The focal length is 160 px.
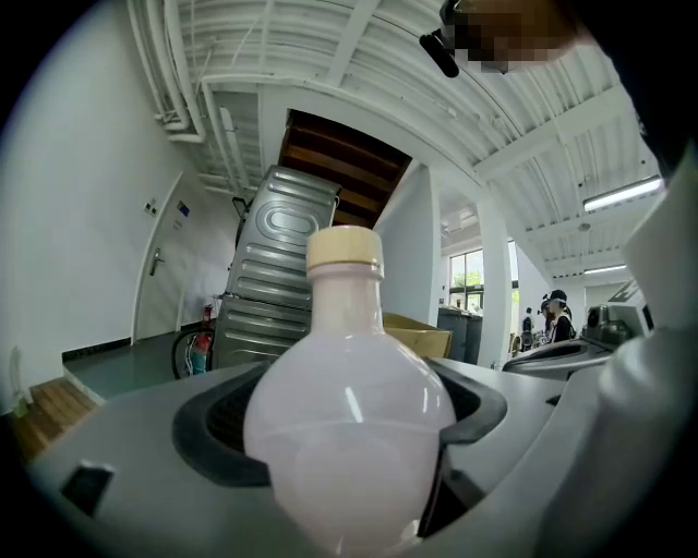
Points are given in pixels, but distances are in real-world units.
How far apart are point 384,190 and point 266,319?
67.02 inches

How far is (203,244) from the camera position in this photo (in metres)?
2.203

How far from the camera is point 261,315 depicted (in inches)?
30.52

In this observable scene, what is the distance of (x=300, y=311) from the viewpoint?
2.790ft

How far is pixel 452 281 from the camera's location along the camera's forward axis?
13.675ft

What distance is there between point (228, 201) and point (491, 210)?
392.7 centimetres

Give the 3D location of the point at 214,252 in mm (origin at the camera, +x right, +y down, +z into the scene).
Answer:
(-2526, -529, 2571)

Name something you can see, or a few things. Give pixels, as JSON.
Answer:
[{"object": "bottle", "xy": [347, 404]}]

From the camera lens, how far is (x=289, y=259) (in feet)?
2.804

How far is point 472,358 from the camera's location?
56.73 inches

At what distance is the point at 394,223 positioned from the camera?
5.887 ft

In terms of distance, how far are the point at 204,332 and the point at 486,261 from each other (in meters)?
2.857

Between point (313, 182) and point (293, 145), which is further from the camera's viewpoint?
point (293, 145)

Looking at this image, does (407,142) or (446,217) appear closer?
(407,142)

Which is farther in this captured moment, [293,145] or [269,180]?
[293,145]

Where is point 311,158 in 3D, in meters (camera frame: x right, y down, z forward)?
(-0.374, -1.217, 1.403)

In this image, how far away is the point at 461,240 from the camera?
353.8cm

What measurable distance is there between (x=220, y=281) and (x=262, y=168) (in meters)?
2.612
